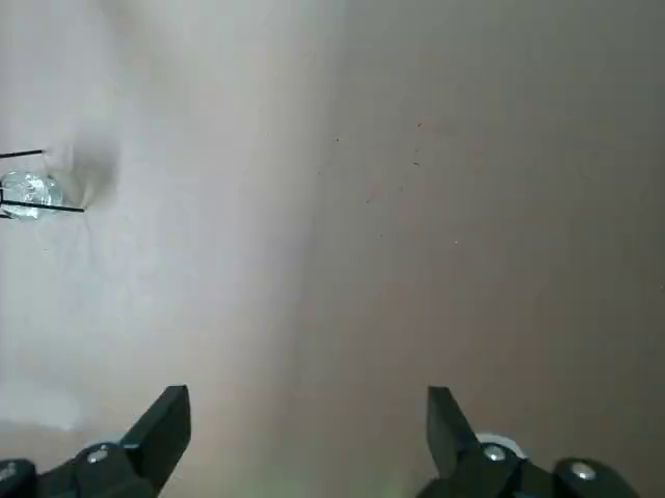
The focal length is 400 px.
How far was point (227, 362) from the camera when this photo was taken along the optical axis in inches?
25.74

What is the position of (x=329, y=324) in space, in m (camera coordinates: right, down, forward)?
(-0.006, 0.115, 0.632)

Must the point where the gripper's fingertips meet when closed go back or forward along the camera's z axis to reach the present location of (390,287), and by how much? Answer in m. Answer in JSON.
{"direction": "forward", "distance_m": 0.462}

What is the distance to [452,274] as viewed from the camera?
0.61 m

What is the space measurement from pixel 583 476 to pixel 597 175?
60.5 cm

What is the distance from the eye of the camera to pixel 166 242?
2.084 feet

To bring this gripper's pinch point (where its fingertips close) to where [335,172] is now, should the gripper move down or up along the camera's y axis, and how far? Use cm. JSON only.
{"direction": "up", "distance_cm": 17.1}

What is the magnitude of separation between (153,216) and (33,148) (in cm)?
21.9

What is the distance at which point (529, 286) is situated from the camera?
601 mm

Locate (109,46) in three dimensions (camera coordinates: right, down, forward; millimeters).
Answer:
(-339, -310, 603)

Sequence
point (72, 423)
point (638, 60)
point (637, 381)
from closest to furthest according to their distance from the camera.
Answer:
point (638, 60) < point (637, 381) < point (72, 423)

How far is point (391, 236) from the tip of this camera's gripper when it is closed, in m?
0.47

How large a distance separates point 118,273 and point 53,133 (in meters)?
0.24

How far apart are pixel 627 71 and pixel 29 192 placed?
0.91 metres

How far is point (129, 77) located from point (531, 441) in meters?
0.84

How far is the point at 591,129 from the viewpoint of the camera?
0.56m

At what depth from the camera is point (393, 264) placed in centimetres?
61.2

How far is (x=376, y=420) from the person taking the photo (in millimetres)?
647

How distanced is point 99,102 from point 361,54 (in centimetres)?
40.6

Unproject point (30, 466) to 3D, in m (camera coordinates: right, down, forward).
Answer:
(-0.070, 0.050, 0.093)

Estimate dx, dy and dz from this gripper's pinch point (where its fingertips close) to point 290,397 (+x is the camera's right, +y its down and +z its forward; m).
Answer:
(-0.062, 0.185, 0.498)

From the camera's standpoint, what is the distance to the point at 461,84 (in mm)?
571

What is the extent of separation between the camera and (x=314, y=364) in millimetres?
643

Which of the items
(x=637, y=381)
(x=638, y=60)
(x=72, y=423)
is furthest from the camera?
(x=72, y=423)

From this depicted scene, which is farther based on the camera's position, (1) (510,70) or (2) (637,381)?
(2) (637,381)
